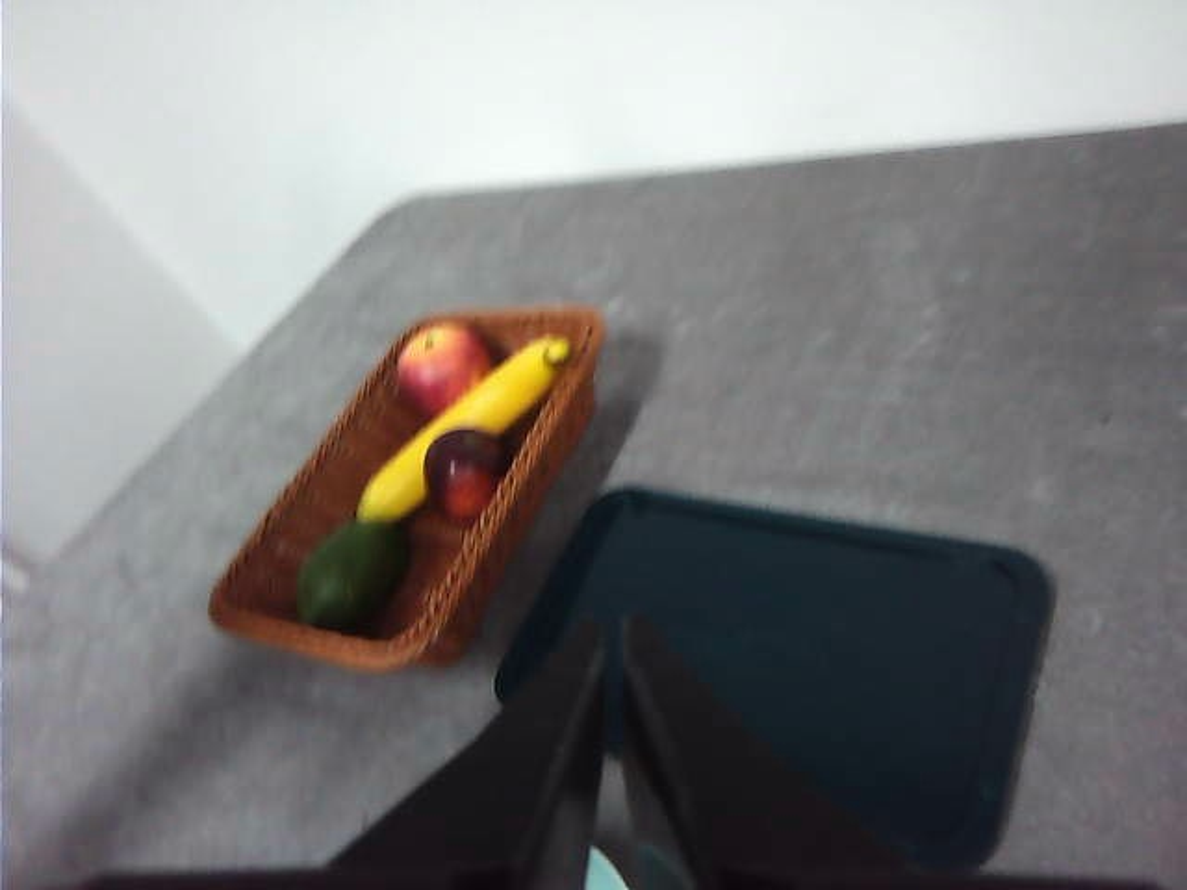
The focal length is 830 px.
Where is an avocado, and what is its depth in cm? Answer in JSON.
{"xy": [357, 566], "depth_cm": 51.6}
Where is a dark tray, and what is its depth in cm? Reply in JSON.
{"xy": [876, 649], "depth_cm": 41.7}
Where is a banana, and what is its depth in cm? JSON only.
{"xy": [516, 384], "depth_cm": 57.0}
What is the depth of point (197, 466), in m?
0.78
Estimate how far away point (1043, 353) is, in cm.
50.4
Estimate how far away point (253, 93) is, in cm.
100.6
